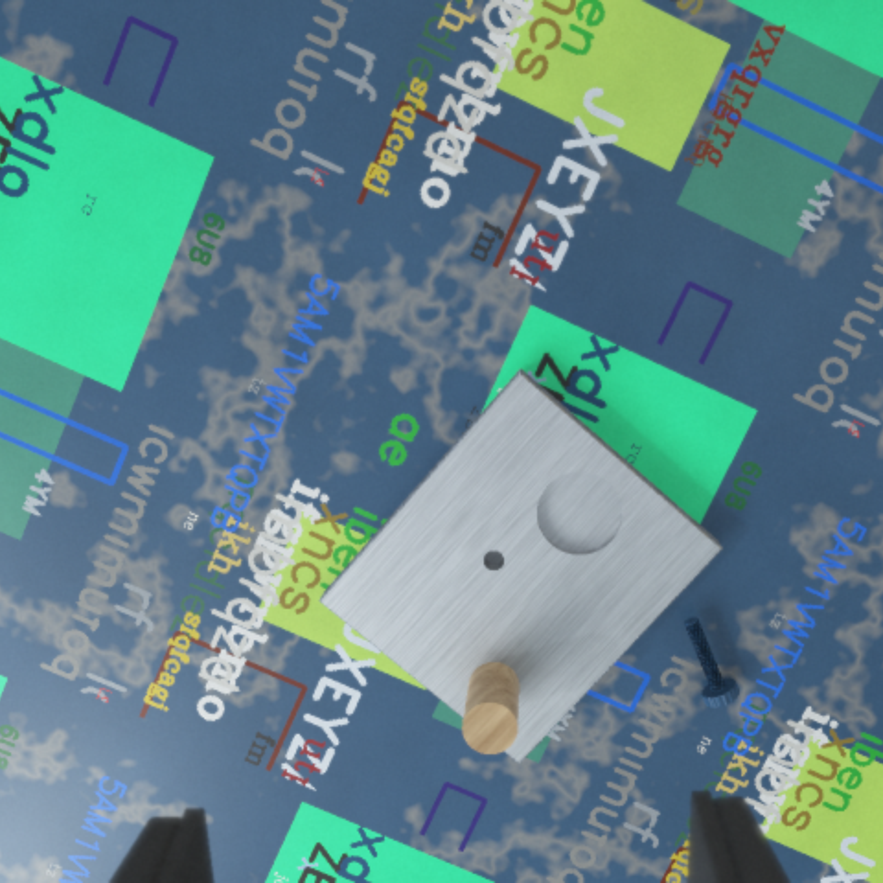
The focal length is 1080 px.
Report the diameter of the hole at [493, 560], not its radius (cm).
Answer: 0.7 centimetres
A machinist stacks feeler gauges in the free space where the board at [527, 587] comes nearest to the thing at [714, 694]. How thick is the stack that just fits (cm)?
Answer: 0.9 centimetres
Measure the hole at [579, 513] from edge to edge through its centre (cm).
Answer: 2.7 centimetres
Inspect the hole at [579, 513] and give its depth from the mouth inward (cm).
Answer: 0.4 centimetres
